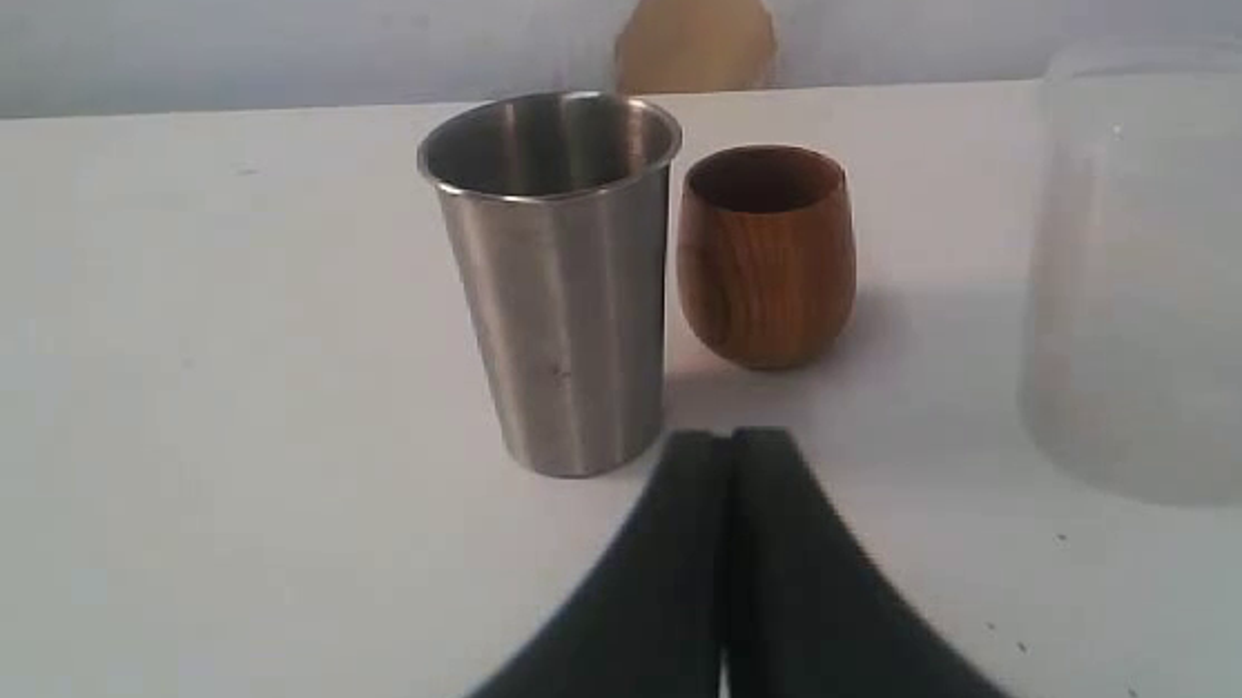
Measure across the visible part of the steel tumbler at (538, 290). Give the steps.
Real size ≈ 13.9 cm
Edges: (526, 466), (553, 92)
Size in the image = √((553 - 526)² + (466 - 92)²) = 375 px
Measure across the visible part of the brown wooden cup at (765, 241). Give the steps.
Real size ≈ 9.5 cm
Edges: (765, 146), (765, 371)
Size in the image = 371 - 146 = 225 px
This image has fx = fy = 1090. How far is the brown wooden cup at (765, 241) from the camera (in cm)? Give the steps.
Distance = focal length · real size / size in the image = 1090 · 9.5 / 225 = 46.0 cm
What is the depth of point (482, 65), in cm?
74.8
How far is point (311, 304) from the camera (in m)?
0.520
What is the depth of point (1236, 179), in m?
0.313
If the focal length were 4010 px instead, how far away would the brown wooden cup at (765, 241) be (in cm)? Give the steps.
Distance = focal length · real size / size in the image = 4010 · 9.5 / 225 = 169.3 cm
